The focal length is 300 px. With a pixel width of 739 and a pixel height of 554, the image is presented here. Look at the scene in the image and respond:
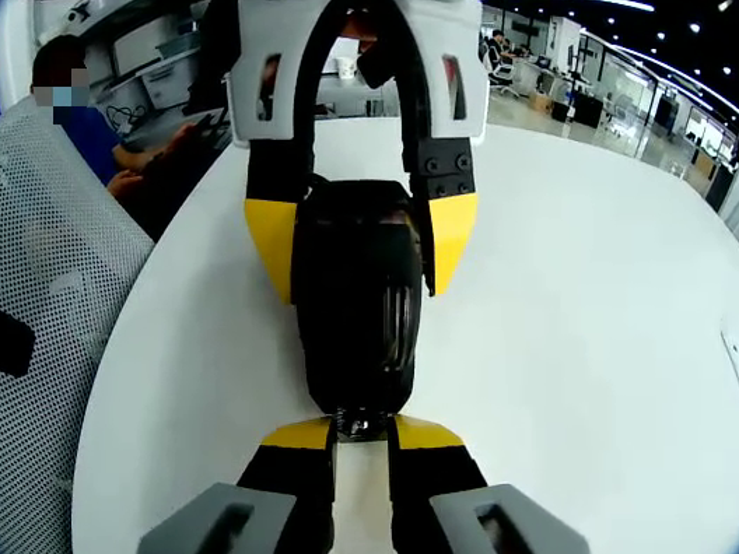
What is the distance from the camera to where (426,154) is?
10.4 centimetres

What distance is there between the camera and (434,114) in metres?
0.097

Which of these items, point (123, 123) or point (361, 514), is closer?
point (361, 514)

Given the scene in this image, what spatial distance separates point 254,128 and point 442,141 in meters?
0.071

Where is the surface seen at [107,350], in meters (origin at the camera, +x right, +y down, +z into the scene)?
(-0.187, 0.053, 0.146)

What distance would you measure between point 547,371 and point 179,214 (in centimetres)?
33.6

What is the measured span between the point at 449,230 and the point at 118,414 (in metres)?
0.212

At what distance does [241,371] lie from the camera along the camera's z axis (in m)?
0.147

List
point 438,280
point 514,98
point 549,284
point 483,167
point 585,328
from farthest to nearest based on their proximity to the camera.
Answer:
1. point 514,98
2. point 483,167
3. point 549,284
4. point 585,328
5. point 438,280

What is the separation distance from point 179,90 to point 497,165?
127.6 centimetres

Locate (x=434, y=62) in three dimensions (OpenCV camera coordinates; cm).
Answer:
(2.5, -7.9, 8.7)

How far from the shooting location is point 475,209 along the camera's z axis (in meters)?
0.117

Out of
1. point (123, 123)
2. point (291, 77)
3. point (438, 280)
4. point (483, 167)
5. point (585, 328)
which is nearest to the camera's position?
point (291, 77)

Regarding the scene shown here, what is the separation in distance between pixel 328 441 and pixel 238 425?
7.1 centimetres

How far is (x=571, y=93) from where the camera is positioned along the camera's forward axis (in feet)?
9.483

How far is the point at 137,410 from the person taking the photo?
4.79 inches

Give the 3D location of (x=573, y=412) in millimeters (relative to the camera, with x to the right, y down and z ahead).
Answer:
(116, 76, 126)

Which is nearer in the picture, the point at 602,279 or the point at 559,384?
the point at 559,384

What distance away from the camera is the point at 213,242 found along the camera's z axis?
221 mm

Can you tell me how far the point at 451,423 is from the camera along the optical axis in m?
0.129

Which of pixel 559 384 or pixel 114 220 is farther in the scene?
pixel 114 220

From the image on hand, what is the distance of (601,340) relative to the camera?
0.511ft

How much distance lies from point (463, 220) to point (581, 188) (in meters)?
0.313
